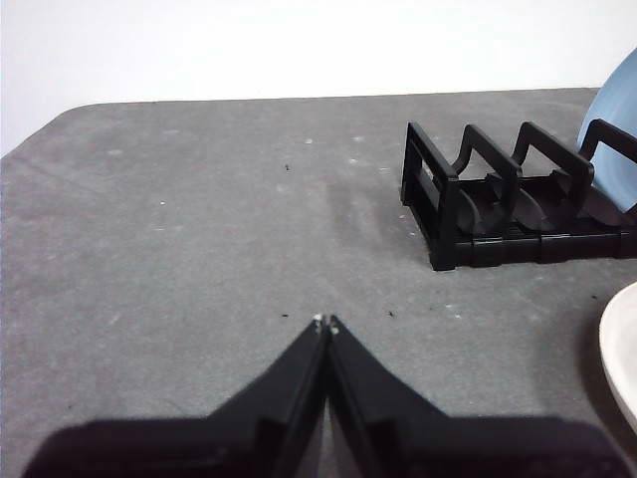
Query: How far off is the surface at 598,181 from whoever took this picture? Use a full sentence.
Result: The surface at 598,181 has a depth from the camera of 0.424 m.
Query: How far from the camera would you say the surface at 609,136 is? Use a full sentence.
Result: From the viewpoint of this photo, the surface at 609,136 is 0.388 m away.
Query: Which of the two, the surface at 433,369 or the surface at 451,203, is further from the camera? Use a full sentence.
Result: Between the surface at 433,369 and the surface at 451,203, the one lying at greater depth is the surface at 451,203.
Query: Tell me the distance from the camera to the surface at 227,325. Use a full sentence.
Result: The surface at 227,325 lies at roughly 0.300 m from the camera.
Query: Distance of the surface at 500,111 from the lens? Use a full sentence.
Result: The range from the camera to the surface at 500,111 is 0.666 m.
